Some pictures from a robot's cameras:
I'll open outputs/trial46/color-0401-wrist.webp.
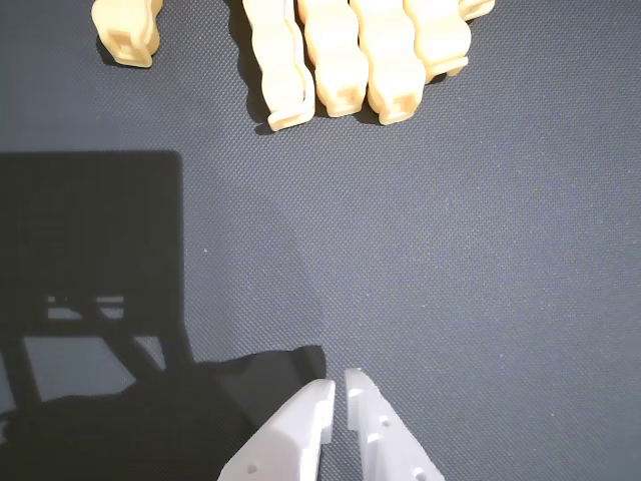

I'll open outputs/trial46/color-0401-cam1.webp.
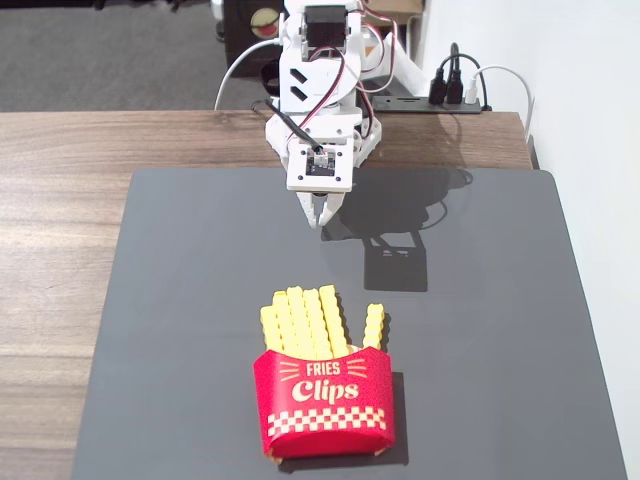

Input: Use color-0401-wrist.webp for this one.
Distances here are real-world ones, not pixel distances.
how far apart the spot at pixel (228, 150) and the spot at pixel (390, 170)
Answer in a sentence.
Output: They're about 41 mm apart.
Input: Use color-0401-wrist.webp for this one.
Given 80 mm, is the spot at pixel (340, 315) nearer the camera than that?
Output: no
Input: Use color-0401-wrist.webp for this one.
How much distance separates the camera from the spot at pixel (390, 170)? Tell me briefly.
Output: 138 mm, roughly.
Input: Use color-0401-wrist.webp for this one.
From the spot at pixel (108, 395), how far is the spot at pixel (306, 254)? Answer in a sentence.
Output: They're about 71 mm apart.
